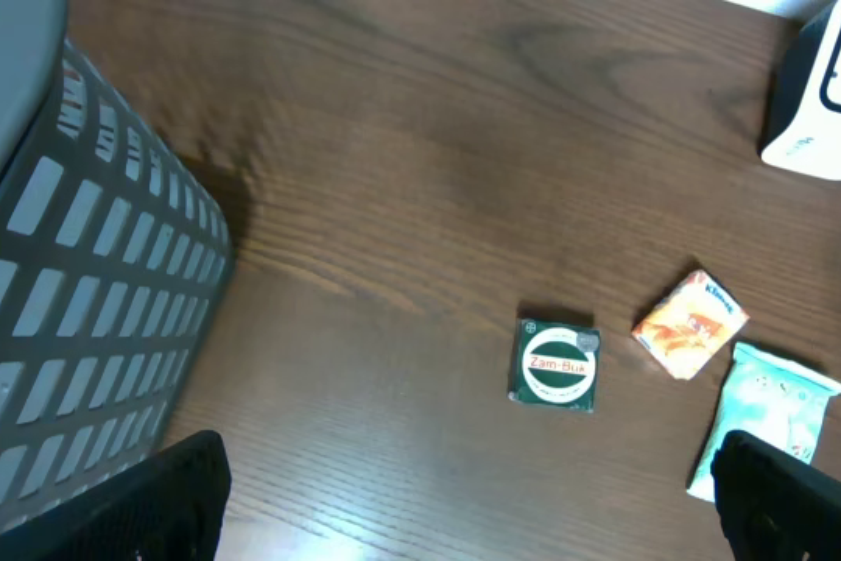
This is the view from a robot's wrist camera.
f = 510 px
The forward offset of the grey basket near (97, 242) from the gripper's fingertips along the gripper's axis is 121 millimetres.
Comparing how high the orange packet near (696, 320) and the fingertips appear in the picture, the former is higher.
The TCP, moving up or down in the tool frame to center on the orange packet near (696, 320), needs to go 128 millimetres down.
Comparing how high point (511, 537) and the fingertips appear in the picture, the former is lower.
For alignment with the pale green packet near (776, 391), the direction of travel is right.
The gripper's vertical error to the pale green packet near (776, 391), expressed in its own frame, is 177 millimetres down.
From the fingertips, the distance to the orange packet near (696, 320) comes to 349 millimetres.
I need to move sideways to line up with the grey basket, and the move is 151 millimetres to the left.
